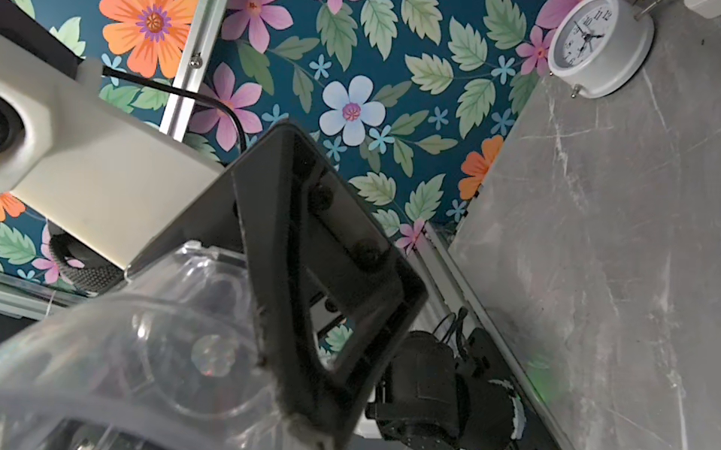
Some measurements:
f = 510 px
range to the spot at pixel (63, 70): 146 mm
depth of the spot at pixel (13, 279): 683 mm
measured distance the spot at pixel (63, 70) to the spot at pixel (624, 43): 477 mm
camera-to-spot at pixel (358, 81) distance: 665 mm
